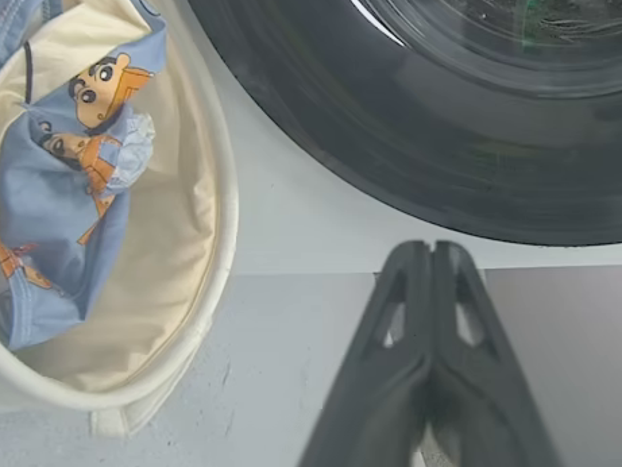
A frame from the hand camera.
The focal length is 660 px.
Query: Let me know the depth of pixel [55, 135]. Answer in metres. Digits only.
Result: 0.36
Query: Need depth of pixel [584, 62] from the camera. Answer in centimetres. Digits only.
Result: 40
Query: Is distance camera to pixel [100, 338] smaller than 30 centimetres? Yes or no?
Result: no
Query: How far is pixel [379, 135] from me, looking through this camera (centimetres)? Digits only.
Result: 44
